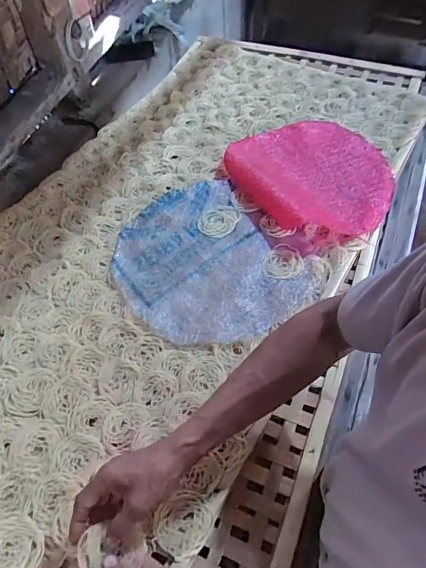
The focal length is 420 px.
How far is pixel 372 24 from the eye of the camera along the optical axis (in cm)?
161.5

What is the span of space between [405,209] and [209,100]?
0.48m

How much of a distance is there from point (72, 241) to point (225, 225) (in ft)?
0.92

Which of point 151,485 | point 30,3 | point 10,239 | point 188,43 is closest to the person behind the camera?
point 151,485

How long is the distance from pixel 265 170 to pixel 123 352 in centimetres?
42.5

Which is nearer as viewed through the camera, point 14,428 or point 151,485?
point 151,485

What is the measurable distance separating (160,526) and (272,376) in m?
0.24

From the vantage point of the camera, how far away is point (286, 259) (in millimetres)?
723

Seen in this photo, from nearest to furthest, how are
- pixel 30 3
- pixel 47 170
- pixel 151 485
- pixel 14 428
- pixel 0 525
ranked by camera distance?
pixel 151 485 < pixel 0 525 < pixel 14 428 < pixel 30 3 < pixel 47 170

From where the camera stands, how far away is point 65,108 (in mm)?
1062

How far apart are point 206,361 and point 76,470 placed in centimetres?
22.7

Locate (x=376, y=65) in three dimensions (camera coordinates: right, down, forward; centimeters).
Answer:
(37.7, -50.2, 97.5)

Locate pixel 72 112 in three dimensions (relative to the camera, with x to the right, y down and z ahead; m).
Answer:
(-0.356, -0.435, 1.075)

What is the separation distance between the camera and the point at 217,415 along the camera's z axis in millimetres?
464

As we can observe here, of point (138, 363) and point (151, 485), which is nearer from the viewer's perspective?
point (151, 485)

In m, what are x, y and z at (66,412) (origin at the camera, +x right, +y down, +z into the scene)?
(-0.210, 0.184, 0.606)

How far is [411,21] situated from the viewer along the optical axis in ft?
5.35

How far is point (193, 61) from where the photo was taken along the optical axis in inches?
39.97

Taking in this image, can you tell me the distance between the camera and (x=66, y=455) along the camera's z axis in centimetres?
57.2

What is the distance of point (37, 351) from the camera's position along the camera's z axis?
0.66 metres

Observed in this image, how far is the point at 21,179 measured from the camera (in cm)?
98.2

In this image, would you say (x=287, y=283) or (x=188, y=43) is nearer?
(x=287, y=283)

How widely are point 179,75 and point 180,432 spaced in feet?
2.77
